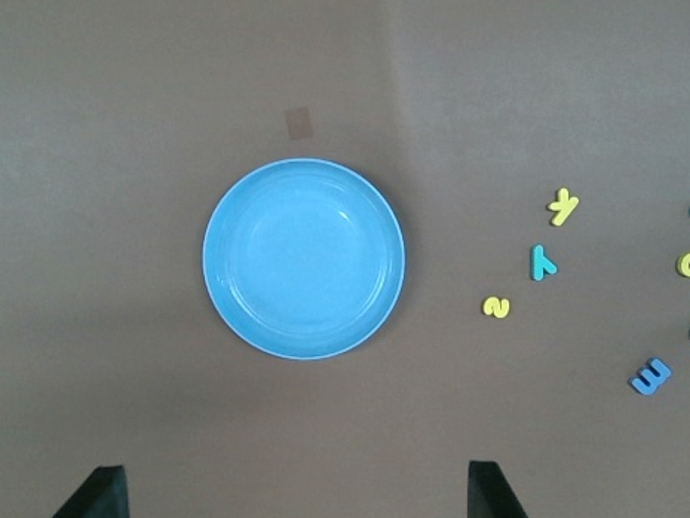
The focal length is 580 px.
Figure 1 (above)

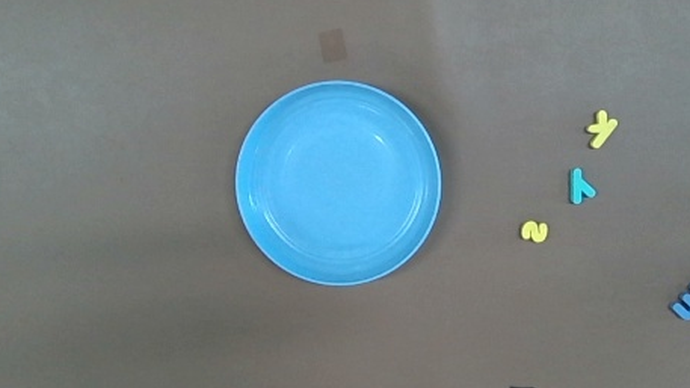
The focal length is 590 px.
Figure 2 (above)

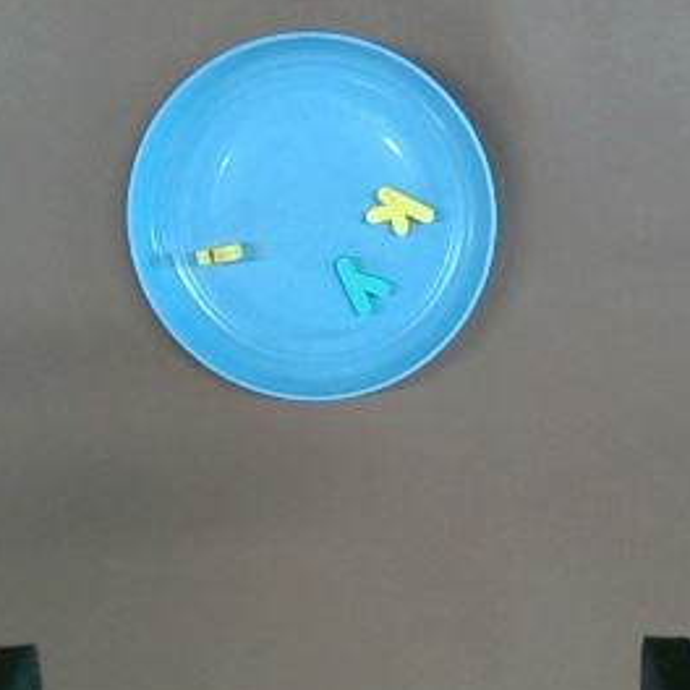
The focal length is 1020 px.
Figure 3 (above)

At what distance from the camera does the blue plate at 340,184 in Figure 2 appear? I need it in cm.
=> approximately 58.0 cm
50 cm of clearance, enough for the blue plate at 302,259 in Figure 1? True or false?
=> true
